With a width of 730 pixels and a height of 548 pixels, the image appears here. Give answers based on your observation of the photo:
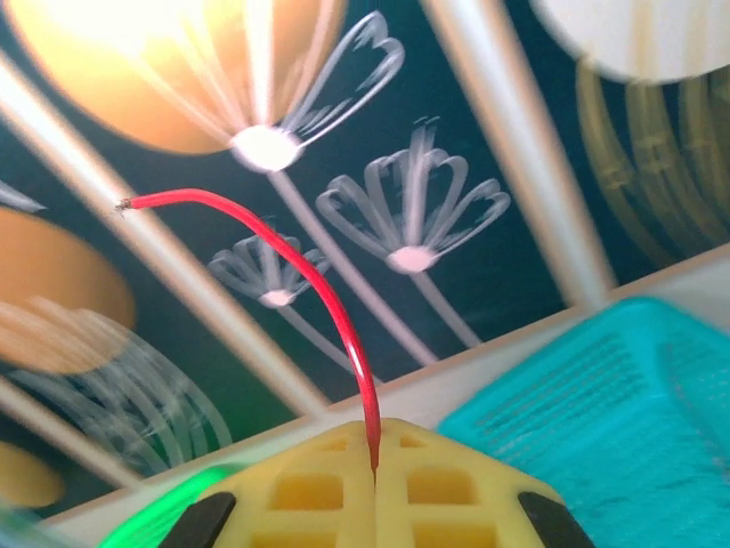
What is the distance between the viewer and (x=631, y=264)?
43.5cm

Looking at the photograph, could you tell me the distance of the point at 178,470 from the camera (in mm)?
660

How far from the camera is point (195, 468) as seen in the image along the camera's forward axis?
656mm

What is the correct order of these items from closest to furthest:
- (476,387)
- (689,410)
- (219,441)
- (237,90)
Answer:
(237,90)
(689,410)
(476,387)
(219,441)

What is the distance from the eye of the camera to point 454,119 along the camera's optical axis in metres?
0.371

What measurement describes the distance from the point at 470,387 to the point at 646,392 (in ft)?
0.589

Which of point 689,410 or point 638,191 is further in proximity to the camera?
point 689,410

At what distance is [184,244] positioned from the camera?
45.1 centimetres

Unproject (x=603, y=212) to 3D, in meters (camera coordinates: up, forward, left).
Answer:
(0.060, 0.409, -0.218)

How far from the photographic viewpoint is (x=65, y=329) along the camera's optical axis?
1.710 ft

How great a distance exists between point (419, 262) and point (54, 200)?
359 millimetres

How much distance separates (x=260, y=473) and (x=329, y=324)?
16.81 inches

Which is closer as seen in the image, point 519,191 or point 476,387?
point 519,191

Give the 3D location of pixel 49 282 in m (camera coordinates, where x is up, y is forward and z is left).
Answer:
(-0.004, 0.485, 0.342)

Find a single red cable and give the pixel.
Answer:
(367, 405)

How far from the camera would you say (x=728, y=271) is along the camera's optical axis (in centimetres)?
43.2

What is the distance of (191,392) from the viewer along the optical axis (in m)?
0.568

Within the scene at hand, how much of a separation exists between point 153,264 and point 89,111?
6.04 inches
